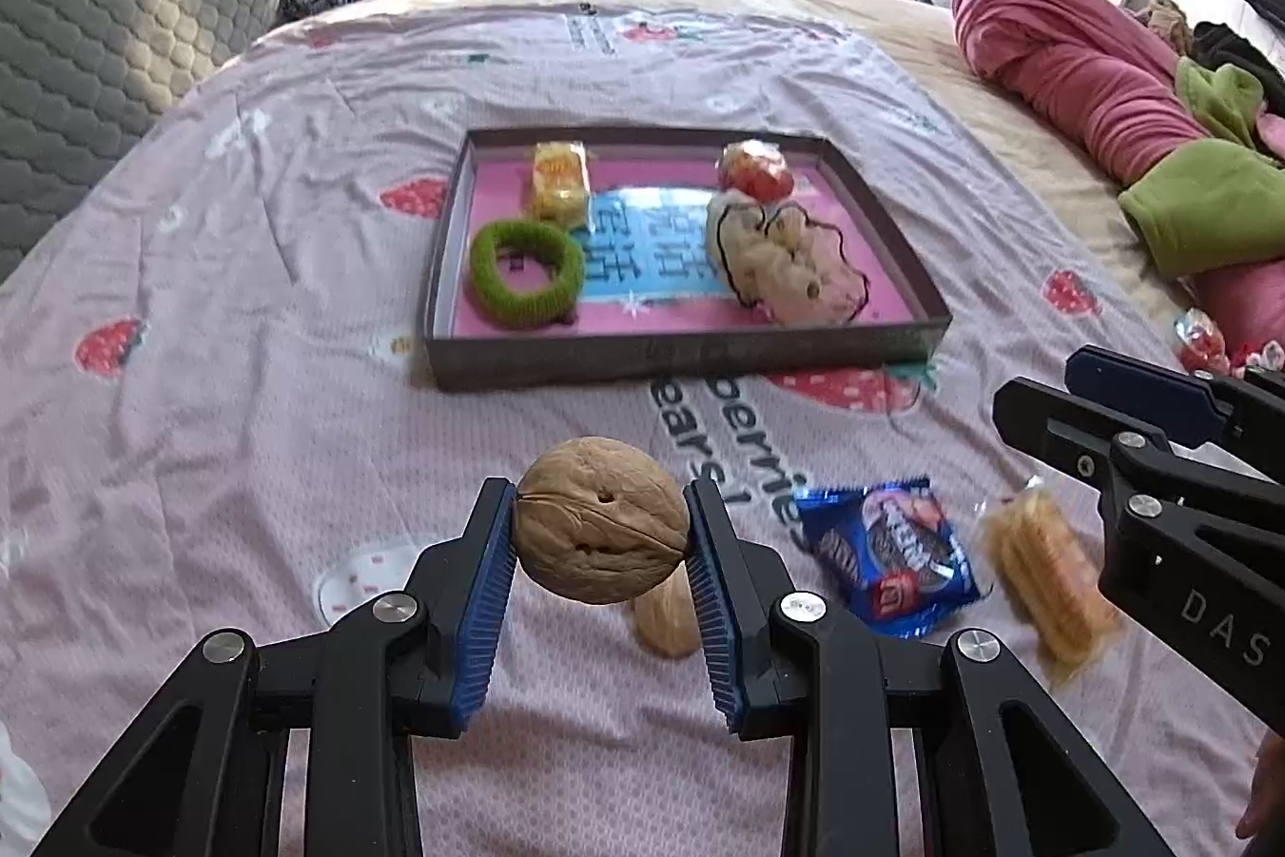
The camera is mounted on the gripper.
By true physical size, the smaller of the blue cookie packet and the walnut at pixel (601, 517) is the walnut.
In camera directions, the walnut at pixel (601, 517) must be moved to the shallow grey tray at pixel (469, 363) by 68 mm to the left, 21 mm up and 191 mm forward.
The horizontal direction the blue cookie packet must move in the image to reach the shallow grey tray at pixel (469, 363) is left.
Looking at the image, the shallow grey tray at pixel (469, 363) is positioned relative to the blue cookie packet in this vertical direction: up.
Pushing the walnut to the blue cookie packet moves it, in depth from the camera, farther
